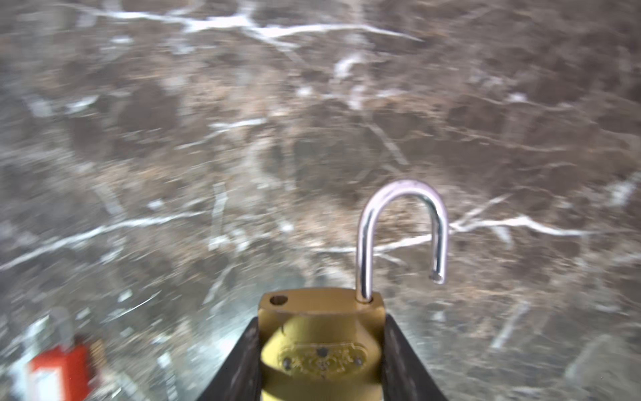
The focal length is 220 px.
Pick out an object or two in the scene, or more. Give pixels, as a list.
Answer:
- brass padlock (321, 350)

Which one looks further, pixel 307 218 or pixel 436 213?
pixel 307 218

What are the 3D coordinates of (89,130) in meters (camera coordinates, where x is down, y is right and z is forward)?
(-0.064, -0.219, 0.214)

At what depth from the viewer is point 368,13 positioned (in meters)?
0.178

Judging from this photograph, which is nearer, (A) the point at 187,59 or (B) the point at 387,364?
(B) the point at 387,364

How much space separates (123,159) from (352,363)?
253 mm

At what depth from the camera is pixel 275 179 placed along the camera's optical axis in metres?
0.192

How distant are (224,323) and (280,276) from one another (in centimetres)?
6.8

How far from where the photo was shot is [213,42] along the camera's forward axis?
0.641ft

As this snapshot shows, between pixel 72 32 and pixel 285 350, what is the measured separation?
0.329 m

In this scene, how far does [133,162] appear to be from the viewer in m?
0.209

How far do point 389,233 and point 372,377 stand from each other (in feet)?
0.407

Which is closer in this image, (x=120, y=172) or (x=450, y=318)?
(x=450, y=318)

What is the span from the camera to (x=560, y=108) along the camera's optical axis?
16.3 centimetres

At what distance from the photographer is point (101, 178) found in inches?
8.44

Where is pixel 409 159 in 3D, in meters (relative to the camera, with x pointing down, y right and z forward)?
(-0.031, 0.071, 0.177)

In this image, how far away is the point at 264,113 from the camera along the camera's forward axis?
0.628 ft

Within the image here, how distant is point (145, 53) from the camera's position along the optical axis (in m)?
0.204
